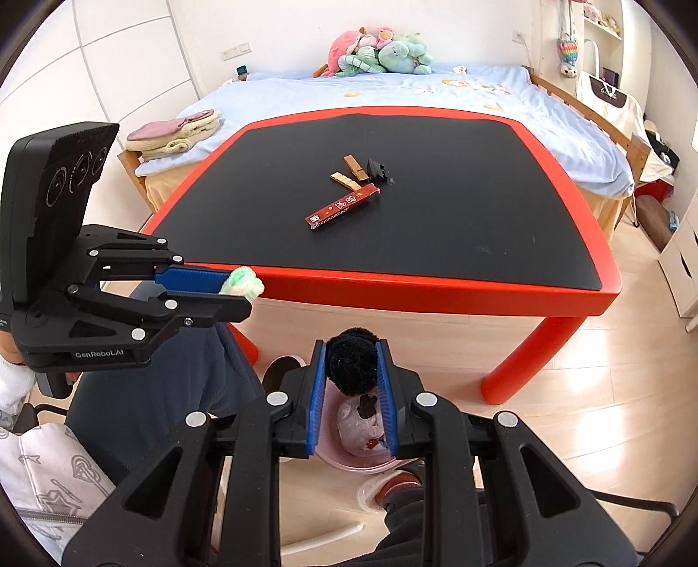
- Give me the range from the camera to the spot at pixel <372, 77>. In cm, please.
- approx. 104.5 cm
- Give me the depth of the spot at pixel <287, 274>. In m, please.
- approx. 0.265 m
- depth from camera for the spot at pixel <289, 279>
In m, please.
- approx. 0.267 m
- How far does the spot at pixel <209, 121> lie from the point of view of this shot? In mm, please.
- approx. 784 mm
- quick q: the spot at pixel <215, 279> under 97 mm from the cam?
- no
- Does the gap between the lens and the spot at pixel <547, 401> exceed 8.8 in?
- yes
